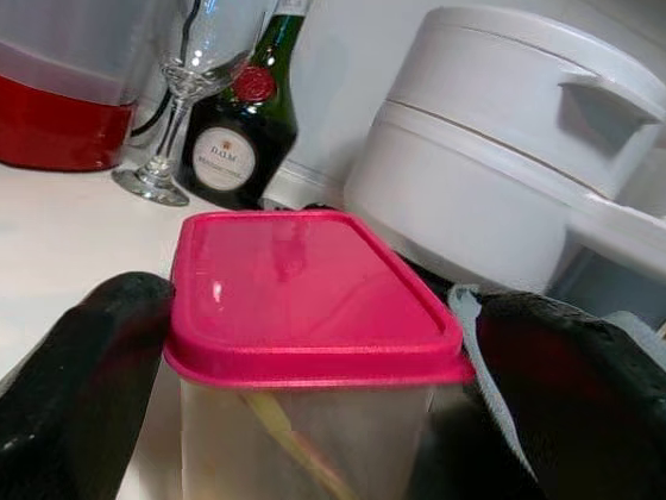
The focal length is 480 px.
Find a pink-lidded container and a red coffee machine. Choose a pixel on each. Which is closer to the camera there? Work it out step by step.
Pink-lidded container: pixel (310, 349), depth ≈ 9.4 cm
Red coffee machine: pixel (31, 66), depth ≈ 30.1 cm
Comparison: 9.4 < 30.1
Closer to the camera: pink-lidded container
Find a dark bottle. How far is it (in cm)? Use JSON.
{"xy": [242, 129], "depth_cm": 41.7}
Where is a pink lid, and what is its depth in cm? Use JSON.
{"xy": [295, 300], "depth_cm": 11.4}
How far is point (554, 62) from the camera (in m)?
0.290
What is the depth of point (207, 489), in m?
0.106
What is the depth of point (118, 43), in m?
0.340
